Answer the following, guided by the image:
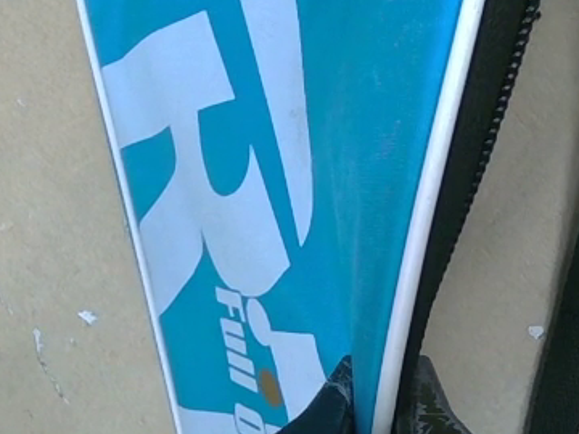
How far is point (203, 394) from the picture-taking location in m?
0.240

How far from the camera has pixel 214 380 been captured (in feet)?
0.751

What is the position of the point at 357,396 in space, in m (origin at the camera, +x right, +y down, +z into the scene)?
(0.011, 0.030, 0.113)

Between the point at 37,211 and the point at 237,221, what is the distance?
0.108 m

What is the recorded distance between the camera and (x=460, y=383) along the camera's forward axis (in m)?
0.241

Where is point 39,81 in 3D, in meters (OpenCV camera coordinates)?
(-0.087, -0.048, 0.273)

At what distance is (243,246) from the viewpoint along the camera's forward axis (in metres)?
0.198

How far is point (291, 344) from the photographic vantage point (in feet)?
0.600

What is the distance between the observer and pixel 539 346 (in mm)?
233

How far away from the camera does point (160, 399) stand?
26.8 centimetres

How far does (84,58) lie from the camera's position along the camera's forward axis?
10.57 inches

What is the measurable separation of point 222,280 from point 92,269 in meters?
0.080

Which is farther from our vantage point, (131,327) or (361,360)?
(131,327)

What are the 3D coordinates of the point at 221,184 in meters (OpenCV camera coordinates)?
(-0.018, -0.009, 0.202)

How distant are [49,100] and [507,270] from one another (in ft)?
0.577

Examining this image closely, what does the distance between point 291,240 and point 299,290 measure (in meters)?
0.013

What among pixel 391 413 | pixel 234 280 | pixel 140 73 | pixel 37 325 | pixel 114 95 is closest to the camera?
pixel 391 413

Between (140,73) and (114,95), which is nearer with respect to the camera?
(140,73)

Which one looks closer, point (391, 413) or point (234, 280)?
point (391, 413)

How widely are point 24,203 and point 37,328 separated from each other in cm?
4.7

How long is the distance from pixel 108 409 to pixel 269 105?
15.0 centimetres

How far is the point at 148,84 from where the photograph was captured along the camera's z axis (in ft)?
0.745

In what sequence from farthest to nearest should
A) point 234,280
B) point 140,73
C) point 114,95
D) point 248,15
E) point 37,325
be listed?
point 37,325
point 114,95
point 140,73
point 234,280
point 248,15
